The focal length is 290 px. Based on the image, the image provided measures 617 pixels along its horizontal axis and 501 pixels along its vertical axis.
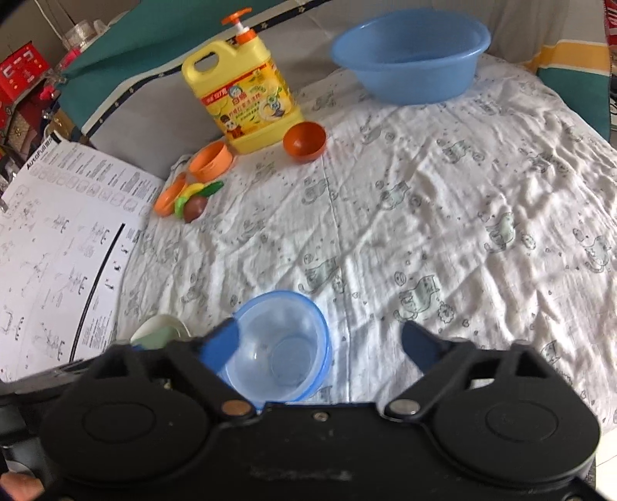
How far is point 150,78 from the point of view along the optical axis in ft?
1.66

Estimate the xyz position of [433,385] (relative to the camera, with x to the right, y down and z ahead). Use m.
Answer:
(0.029, 0.033, 0.064)

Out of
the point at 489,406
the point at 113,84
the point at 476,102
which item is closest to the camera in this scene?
the point at 489,406

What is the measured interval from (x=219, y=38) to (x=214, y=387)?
0.70 m

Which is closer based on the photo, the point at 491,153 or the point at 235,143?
the point at 491,153

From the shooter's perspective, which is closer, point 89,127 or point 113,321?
point 113,321

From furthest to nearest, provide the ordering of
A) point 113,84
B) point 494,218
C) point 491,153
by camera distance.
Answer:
point 113,84 → point 491,153 → point 494,218

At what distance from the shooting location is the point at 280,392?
0.24 metres

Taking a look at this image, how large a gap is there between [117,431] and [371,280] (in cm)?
24.7

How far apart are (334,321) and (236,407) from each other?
210mm

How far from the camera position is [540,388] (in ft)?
0.17

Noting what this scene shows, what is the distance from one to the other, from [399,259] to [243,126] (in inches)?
15.03

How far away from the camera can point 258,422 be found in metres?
0.05

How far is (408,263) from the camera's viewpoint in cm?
26.1

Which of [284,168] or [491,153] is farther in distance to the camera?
[284,168]

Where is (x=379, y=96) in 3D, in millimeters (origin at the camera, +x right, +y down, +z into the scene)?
(101, -267, 425)

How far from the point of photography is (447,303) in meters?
0.23

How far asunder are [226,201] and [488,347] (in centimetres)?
41.7

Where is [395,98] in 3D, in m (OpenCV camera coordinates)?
(0.120, -0.249, 0.397)

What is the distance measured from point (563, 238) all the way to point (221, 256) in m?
0.41

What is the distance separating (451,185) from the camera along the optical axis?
0.29 metres

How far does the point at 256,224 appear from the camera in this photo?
15.34 inches

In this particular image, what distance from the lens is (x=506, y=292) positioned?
203mm
